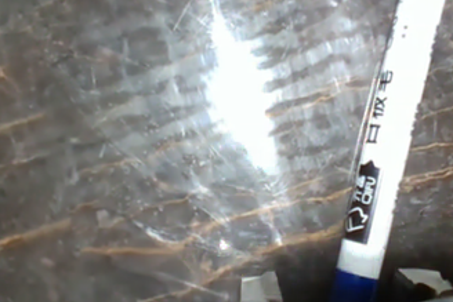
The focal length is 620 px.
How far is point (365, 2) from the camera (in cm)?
22.4
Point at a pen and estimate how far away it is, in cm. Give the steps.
Position in the image: (399, 84)
Edges: (363, 135), (408, 146)
Size in the image = √((408 − 363)² + (146 − 135)²) = 46 px
Real size ≈ 1.6 cm
Depth = focal length × real size / size in the image = 620 × 1.6 / 46 = 21.6 cm
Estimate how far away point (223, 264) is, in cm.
22.3
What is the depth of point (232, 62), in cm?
22.6
